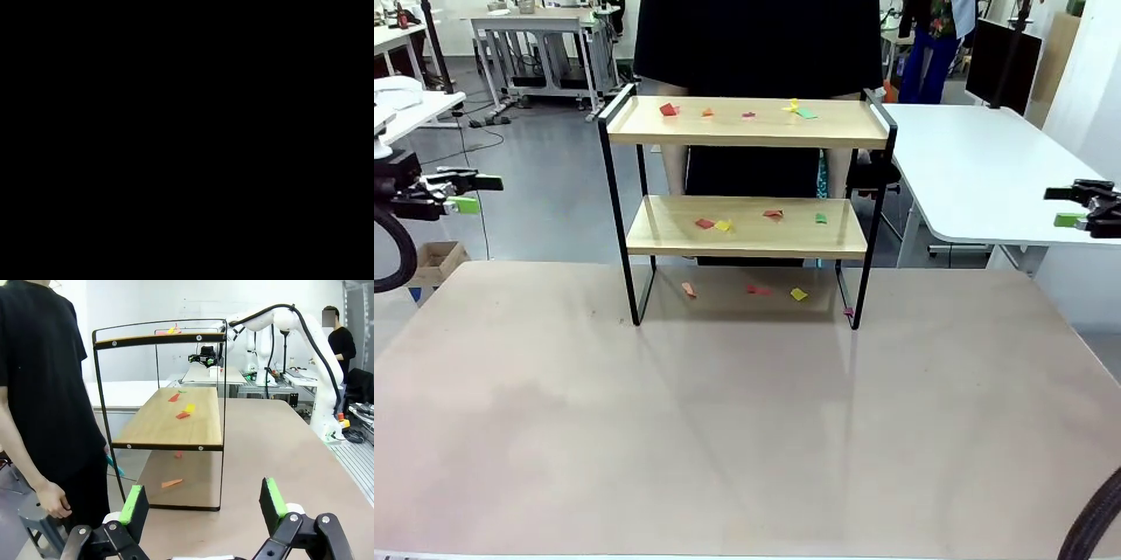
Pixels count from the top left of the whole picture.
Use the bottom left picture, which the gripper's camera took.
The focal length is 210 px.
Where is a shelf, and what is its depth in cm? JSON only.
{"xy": [170, 426], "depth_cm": 42.1}
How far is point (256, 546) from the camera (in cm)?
32.9
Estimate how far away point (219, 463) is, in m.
0.583
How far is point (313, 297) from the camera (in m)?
2.786
